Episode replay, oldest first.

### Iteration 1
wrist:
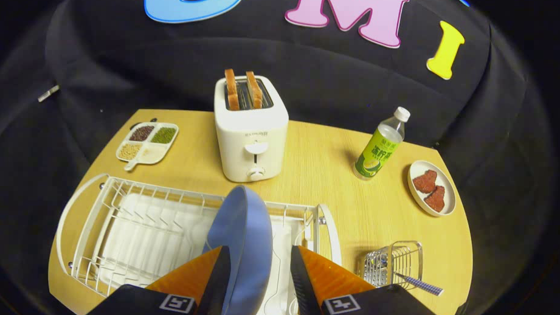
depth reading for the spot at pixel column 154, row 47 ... 41.5 cm

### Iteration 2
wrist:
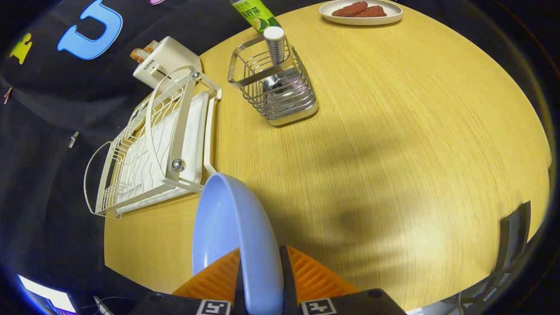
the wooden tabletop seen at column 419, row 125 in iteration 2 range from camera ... 16.9 cm

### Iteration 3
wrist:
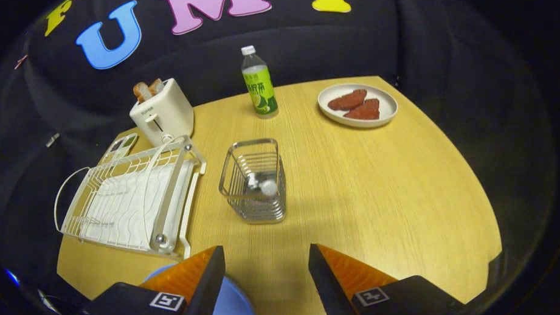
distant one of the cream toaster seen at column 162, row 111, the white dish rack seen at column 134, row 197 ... The cream toaster

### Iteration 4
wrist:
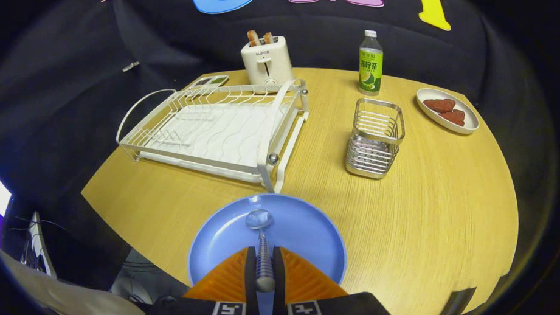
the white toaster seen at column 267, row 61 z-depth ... 44.3 cm
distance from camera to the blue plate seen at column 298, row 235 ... 22.9 cm
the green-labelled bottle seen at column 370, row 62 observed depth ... 40.9 cm

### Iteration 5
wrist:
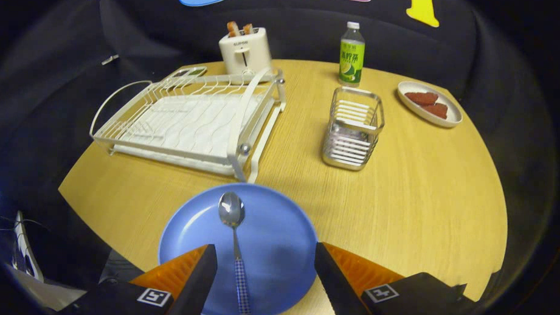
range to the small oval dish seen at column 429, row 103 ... 40.4 cm
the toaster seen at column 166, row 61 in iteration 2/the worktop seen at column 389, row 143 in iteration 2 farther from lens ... The toaster
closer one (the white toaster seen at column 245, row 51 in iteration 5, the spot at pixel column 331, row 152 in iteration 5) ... The spot at pixel column 331, row 152 in iteration 5

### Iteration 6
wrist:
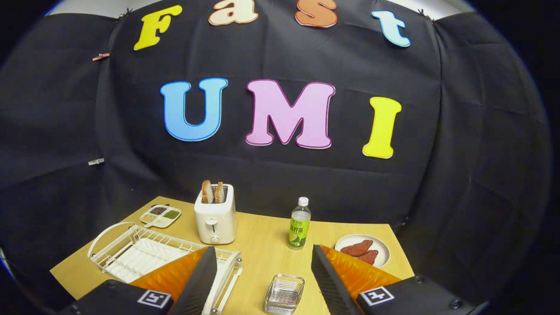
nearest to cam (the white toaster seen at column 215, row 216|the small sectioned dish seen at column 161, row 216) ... The white toaster
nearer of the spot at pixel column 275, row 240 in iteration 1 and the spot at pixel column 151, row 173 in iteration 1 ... The spot at pixel column 275, row 240 in iteration 1
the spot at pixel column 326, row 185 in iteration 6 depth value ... 86.2 cm
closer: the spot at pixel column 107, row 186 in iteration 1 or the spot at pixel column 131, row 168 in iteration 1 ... The spot at pixel column 107, row 186 in iteration 1
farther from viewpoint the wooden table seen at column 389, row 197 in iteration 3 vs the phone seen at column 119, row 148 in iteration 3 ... The phone
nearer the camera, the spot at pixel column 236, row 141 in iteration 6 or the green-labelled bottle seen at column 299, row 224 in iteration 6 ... The green-labelled bottle seen at column 299, row 224 in iteration 6
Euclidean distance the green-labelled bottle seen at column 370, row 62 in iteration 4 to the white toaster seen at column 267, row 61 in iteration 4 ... 25.9 cm
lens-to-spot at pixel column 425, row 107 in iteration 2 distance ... 17.3 cm
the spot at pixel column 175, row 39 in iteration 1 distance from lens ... 41.0 cm
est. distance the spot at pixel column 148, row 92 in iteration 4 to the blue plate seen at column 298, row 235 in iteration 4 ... 111.6 cm
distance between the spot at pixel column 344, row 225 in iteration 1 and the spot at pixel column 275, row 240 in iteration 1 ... 14.5 cm
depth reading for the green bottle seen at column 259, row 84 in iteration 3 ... 42.7 cm
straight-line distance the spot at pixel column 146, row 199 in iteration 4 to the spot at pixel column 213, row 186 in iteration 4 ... 15.5 cm
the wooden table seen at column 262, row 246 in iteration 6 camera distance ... 60.6 cm
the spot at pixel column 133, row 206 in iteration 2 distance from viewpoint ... 32.9 cm
